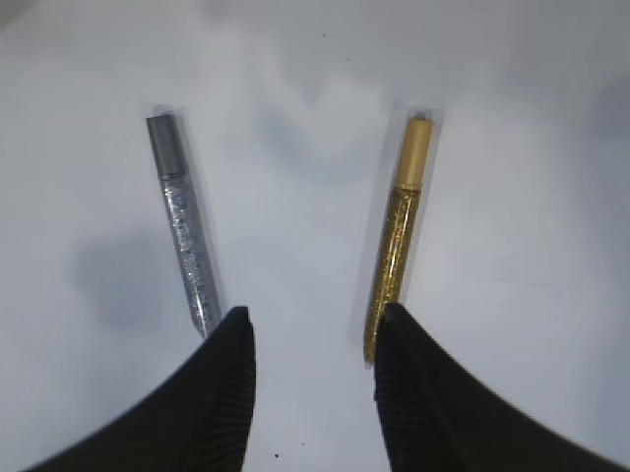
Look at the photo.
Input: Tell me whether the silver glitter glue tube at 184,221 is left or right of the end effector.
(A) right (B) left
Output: (B) left
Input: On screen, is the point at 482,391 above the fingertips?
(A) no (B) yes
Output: (A) no
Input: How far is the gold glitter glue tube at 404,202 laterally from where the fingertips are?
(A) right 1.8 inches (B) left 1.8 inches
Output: (A) right 1.8 inches
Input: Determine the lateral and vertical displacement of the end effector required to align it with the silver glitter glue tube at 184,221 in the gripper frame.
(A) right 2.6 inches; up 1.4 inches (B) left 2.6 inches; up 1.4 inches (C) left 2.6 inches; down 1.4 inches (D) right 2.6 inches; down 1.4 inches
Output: (C) left 2.6 inches; down 1.4 inches
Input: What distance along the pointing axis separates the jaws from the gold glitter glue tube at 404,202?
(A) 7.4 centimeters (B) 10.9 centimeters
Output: (B) 10.9 centimeters
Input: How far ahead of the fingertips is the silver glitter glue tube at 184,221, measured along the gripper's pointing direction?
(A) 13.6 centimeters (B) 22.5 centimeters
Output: (A) 13.6 centimeters
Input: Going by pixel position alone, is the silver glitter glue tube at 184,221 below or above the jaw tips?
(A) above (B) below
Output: (A) above
